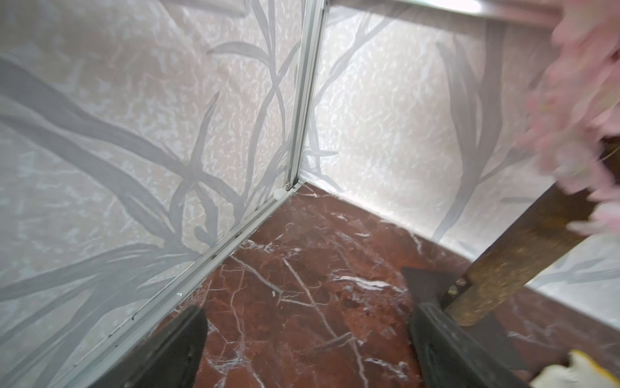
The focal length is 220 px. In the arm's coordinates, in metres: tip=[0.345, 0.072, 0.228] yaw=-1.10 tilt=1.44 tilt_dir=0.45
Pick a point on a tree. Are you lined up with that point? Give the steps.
Tree: at (523, 255)
Spot straight below the gripper: below the image
Gap right in the image ≈ 0.267 m
Gap up in the image ≈ 0.121 m
Image right, in the arm's axes = (cos(yaw), sin(yaw)) = (cos(-1.10), sin(-1.10)) = (0.454, -0.891)
Image up, in the arm's axes = (-sin(yaw), cos(yaw)) = (0.891, 0.454)
Move = gap right * image right + gap up * image up = 0.267 * (0.454, -0.891) + 0.121 * (0.891, 0.454) = (0.229, -0.183) m
New position = tip + move = (0.345, 0.072) + (0.229, -0.183) = (0.574, -0.111) m
Distance to move = sqrt(0.229^2 + (-0.183)^2) = 0.293 m
Lined up (within 0.02 m)? 0.293 >= 0.02, so no
